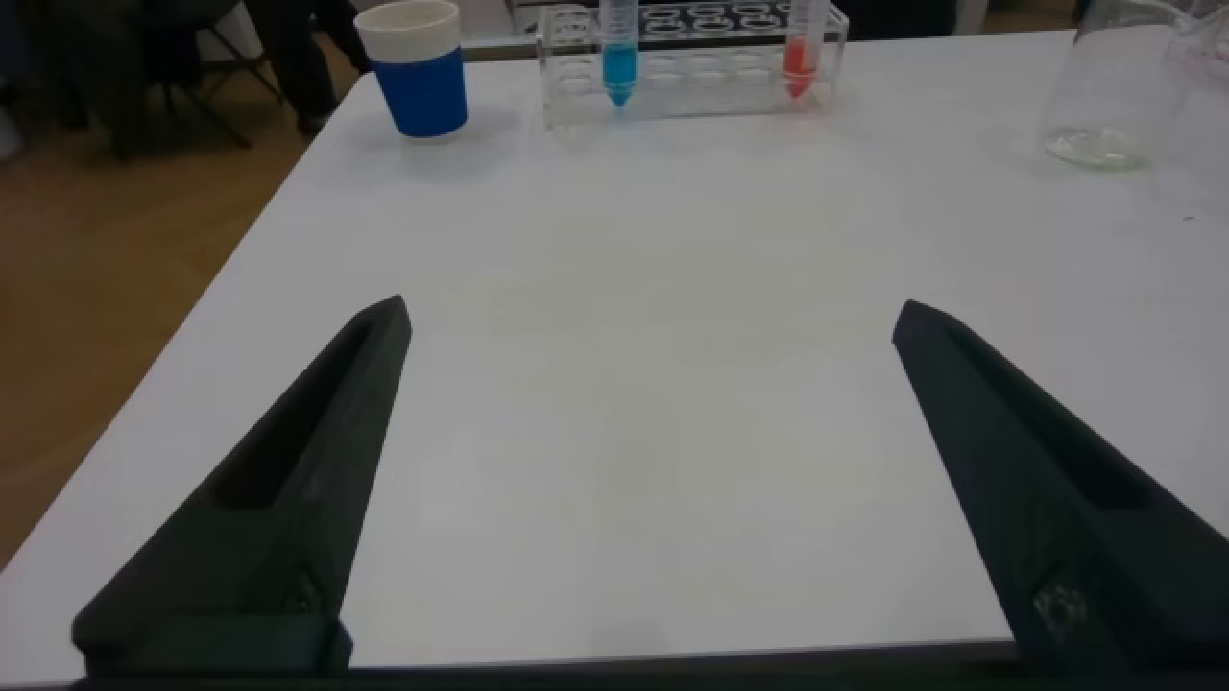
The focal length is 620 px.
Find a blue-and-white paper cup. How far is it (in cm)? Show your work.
Position in the image: (408, 29)
Endpoints: (376, 74), (462, 64)
Size in the image = √((462 - 376)² + (74 - 64)²) = 87 px
Physical size ≈ 6.4 cm
Depth = focal length × physical size / size in the image = 620 × 6.4 / 87 = 45.6 cm
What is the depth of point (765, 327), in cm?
32.7
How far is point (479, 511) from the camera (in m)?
0.254
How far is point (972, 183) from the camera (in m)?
0.422
